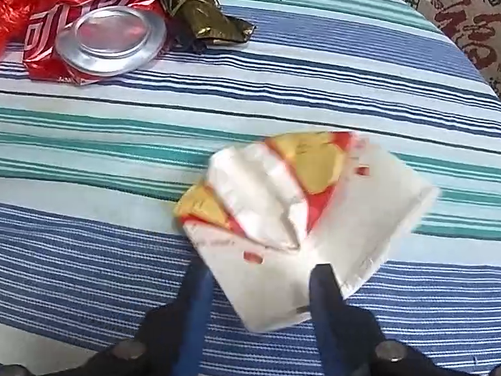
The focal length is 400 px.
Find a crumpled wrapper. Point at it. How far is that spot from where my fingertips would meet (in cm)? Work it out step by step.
Where the fingertips would meet: at (261, 276), depth ≈ 12.9 cm
Crumpled wrapper: at (305, 202), depth ≈ 15.4 cm
Ahead = object depth - fingertip depth = 15.4 - 12.9 = 2.5 cm
Right of the fingertips ≈ 1.7 cm
Down from the fingertips ≈ -2.2 cm
Total distance = √(ahead² + right² + down²) = √(2.5² + 1.7² + (-2.2)²) = 3.7 cm
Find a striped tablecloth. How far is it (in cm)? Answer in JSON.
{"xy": [5, 238], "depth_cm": 13.9}
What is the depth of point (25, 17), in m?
0.210
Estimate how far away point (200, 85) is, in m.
0.218
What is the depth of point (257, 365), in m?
0.123
